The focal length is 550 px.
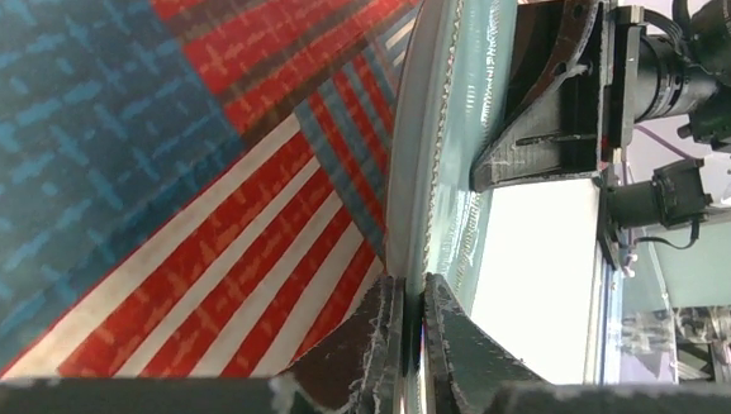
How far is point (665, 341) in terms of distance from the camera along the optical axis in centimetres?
103.9

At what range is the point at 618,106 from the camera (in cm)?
31.4

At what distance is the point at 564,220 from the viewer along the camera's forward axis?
1.786ft

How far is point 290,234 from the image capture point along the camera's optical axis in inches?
8.43

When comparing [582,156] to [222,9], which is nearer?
[222,9]

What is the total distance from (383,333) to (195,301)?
0.305 ft

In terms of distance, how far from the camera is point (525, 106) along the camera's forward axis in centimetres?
30.1

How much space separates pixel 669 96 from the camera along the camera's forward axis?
0.344 metres

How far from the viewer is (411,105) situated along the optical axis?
0.144 m

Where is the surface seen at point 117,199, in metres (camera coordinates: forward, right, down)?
(0.161, -0.068, -0.002)

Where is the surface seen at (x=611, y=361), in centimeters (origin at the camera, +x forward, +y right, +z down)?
(60.4, 28.6, 17.9)

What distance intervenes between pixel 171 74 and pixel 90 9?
0.028 meters

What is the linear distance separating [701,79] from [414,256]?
1.035 ft

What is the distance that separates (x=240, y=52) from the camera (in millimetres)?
212

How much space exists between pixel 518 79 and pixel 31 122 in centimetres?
25.4

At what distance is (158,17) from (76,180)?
0.064m

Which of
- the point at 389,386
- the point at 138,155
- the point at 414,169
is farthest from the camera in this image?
the point at 138,155

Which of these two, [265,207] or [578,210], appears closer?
[265,207]

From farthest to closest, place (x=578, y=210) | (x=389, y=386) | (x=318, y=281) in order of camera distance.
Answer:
(x=578, y=210), (x=318, y=281), (x=389, y=386)

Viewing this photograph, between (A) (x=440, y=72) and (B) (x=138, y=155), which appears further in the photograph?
(B) (x=138, y=155)

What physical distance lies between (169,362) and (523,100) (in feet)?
0.767

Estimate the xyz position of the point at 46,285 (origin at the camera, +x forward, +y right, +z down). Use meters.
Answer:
(0.142, -0.077, 0.019)

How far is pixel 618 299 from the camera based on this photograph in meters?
0.712
